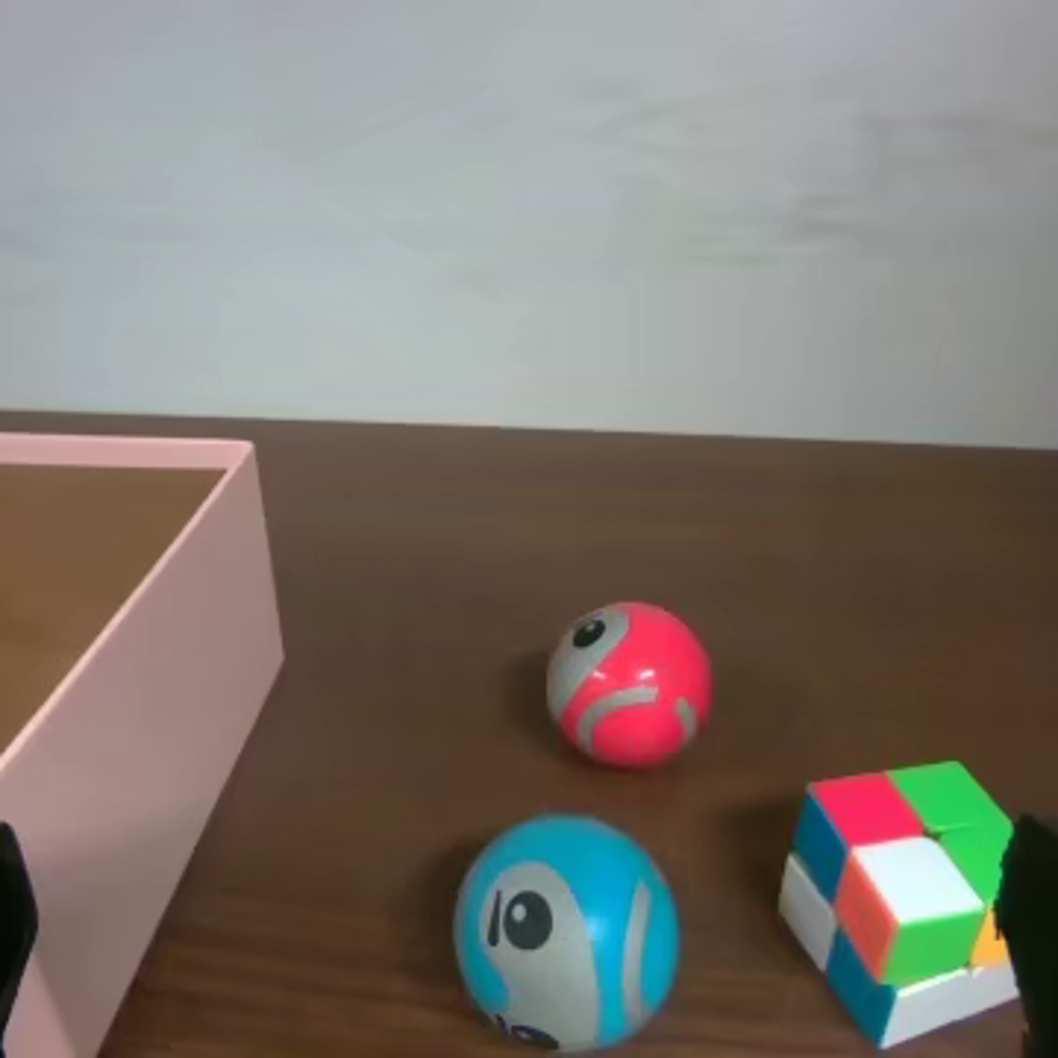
The distance of the blue ball near x=562, y=927 from the coloured cube near x=903, y=889 is about 9 cm.
The distance between the lens and the coloured cube is 24 cm.
The red ball near x=630, y=683 is roughly 6 cm across.
